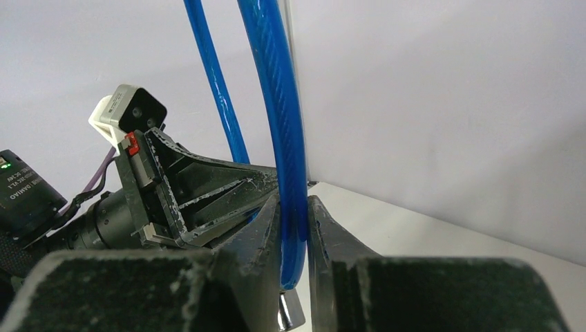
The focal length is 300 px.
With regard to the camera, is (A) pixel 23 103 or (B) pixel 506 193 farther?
(B) pixel 506 193

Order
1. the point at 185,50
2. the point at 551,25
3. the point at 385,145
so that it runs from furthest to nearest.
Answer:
the point at 385,145 → the point at 185,50 → the point at 551,25

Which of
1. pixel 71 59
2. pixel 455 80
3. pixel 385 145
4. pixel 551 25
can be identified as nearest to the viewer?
pixel 551 25

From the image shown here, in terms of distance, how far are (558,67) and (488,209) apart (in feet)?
1.022

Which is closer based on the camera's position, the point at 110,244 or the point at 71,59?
the point at 110,244

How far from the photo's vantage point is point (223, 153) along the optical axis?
0.799 m

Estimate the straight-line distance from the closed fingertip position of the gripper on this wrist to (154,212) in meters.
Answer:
0.108

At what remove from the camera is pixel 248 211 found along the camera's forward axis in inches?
7.96

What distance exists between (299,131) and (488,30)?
2.005 ft

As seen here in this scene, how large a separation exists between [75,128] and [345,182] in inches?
27.43

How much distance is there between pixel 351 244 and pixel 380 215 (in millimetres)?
750

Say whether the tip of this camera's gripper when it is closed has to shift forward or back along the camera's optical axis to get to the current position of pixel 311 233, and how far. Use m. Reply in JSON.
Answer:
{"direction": "back", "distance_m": 0.049}

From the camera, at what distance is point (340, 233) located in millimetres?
95

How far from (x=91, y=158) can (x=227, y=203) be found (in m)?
0.514

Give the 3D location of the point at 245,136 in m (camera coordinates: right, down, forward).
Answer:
(-0.141, -0.084, 0.843)

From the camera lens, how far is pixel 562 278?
55.2 centimetres

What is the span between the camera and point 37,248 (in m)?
0.207

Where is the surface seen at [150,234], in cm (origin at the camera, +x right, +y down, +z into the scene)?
(-8.7, 4.1, 17.7)

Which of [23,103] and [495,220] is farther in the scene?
[495,220]

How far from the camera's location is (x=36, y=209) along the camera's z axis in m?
0.204

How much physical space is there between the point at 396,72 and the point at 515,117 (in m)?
0.257

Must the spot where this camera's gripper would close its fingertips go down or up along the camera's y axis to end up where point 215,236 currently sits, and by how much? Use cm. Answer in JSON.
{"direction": "down", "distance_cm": 3.0}

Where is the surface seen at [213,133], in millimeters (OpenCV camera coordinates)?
(-211, -85, 762)

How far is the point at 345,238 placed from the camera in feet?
0.295

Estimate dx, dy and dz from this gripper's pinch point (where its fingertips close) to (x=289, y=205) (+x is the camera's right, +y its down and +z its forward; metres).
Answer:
(-0.001, -0.003, -0.034)

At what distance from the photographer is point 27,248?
0.202 meters

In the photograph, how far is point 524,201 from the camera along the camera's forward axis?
60.8 centimetres
